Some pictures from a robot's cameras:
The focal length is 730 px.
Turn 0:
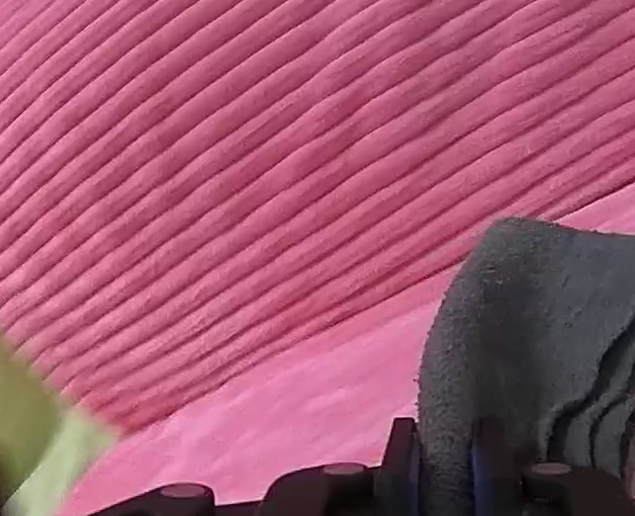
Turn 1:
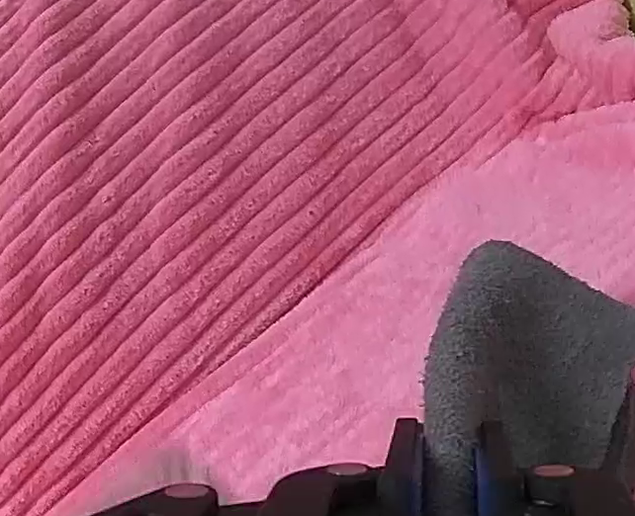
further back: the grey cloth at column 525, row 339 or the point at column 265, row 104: the point at column 265, row 104
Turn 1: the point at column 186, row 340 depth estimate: 19.1 inches
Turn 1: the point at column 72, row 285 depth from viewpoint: 18.2 inches
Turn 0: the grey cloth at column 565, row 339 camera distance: 5.6 inches
